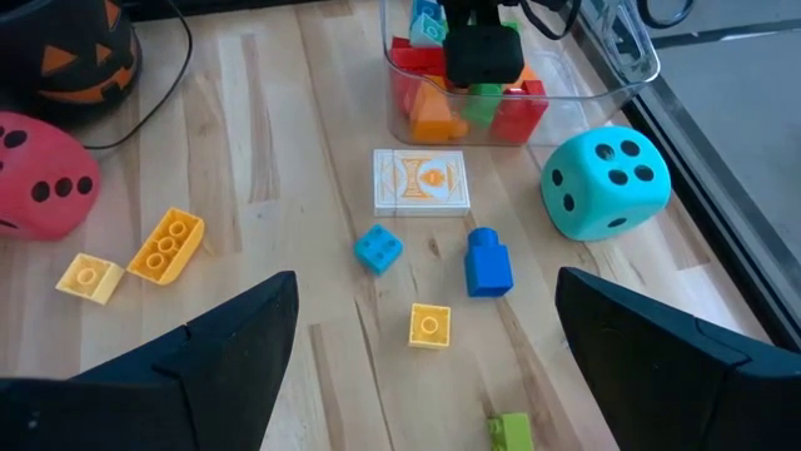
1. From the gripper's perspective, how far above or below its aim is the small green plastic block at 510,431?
Just 0.189 m down.
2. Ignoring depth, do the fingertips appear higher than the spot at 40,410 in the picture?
Yes.
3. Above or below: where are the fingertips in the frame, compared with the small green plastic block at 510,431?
In the frame, the fingertips are above the small green plastic block at 510,431.
